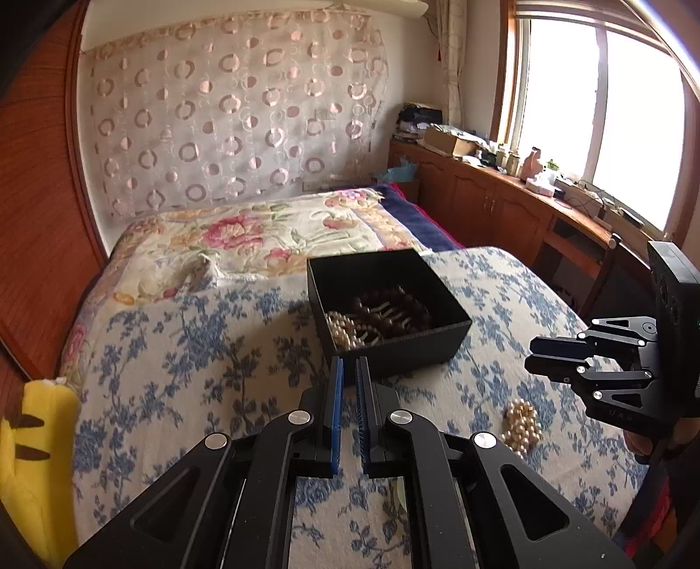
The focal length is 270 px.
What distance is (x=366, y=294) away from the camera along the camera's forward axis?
30.6 centimetres

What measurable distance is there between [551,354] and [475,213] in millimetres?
1515

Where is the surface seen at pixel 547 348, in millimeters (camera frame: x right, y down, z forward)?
(166, 42, 178)

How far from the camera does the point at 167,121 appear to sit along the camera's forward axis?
1.220 metres

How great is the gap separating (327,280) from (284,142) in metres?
1.869

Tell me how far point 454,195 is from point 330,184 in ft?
3.245

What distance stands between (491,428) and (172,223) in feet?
4.459

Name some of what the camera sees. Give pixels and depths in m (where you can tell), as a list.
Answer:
- white pearl strand [344, 330]
- pearl bracelet [521, 422]
- blue-flowered bedspread [197, 350]: 0.246 m
- black box [442, 339]: 0.223 m

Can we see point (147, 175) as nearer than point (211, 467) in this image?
No

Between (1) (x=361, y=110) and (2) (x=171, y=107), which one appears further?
(1) (x=361, y=110)

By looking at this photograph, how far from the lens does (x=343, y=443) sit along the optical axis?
191 millimetres

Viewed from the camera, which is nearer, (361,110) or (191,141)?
(191,141)

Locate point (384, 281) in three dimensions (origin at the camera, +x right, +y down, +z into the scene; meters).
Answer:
(0.041, -0.020, 0.315)

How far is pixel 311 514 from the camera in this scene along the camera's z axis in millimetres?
144

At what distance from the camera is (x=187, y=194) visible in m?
1.625

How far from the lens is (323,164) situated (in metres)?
1.921

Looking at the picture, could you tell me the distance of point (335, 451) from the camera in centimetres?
6.9

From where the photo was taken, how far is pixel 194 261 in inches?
31.70
